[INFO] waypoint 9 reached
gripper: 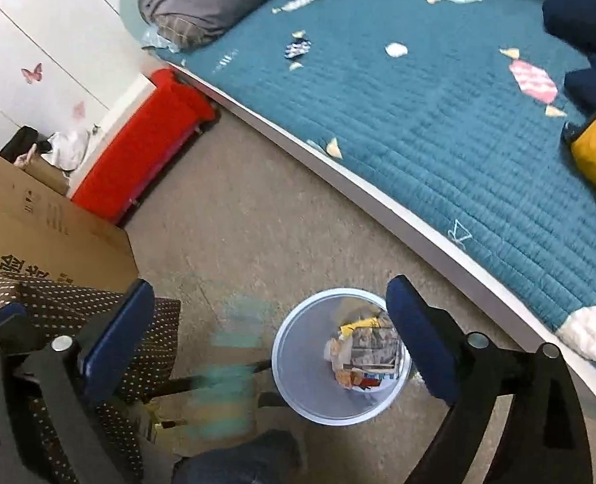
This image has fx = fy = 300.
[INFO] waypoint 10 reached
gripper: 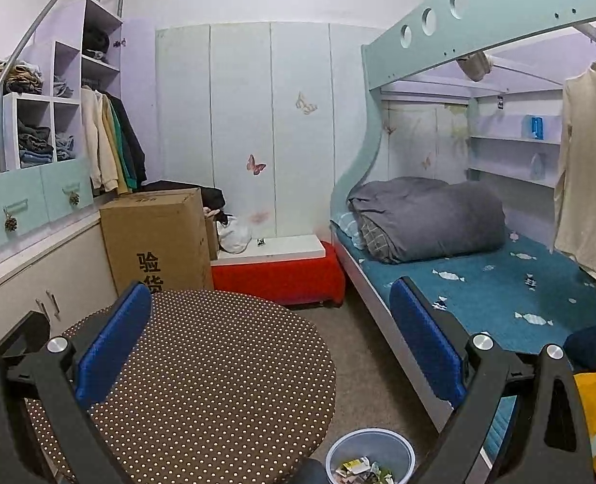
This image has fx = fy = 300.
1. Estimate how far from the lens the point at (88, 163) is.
about 115.6 cm
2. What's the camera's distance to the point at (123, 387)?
about 39.4 cm
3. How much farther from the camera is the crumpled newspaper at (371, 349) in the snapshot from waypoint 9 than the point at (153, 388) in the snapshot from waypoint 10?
22.5 cm
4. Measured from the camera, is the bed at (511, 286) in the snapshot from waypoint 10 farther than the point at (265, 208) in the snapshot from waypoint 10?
no
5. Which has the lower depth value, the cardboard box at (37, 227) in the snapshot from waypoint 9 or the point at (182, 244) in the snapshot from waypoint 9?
the cardboard box at (37, 227) in the snapshot from waypoint 9
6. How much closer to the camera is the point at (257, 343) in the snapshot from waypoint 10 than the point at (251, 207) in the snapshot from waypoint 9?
50.1 cm
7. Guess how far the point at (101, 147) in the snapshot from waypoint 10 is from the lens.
about 120.1 cm
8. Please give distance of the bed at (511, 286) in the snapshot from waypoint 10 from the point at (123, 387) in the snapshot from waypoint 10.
about 143.1 cm
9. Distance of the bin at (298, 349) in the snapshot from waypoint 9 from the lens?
about 59.3 cm
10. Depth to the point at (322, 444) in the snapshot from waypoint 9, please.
about 65.3 cm
